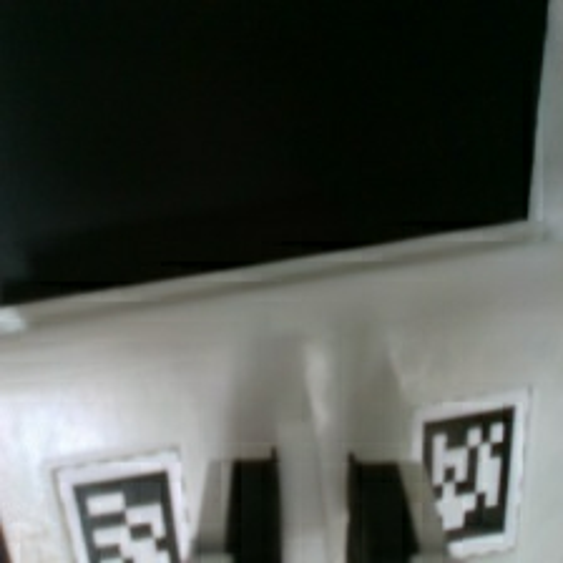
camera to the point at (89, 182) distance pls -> 0.083 meters
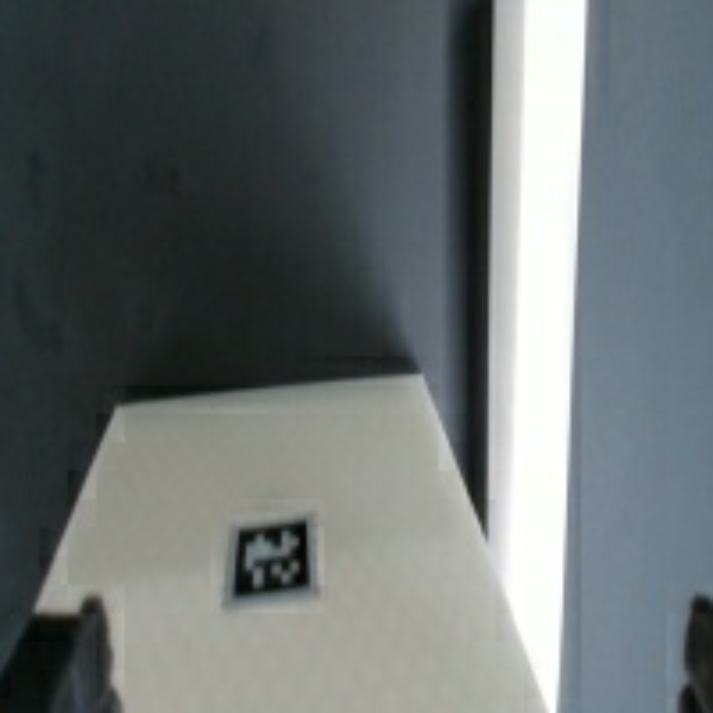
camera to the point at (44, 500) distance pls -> 0.218 meters
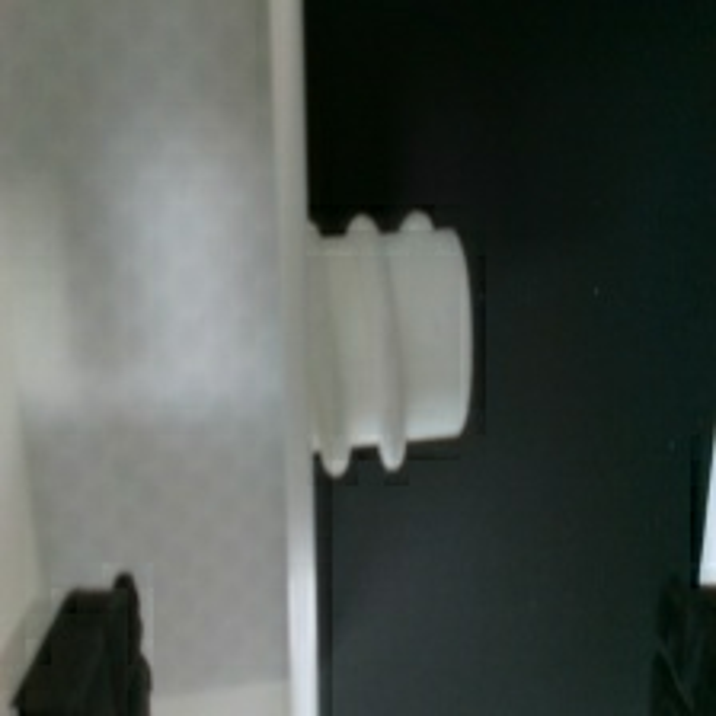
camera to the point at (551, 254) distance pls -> 0.119 meters
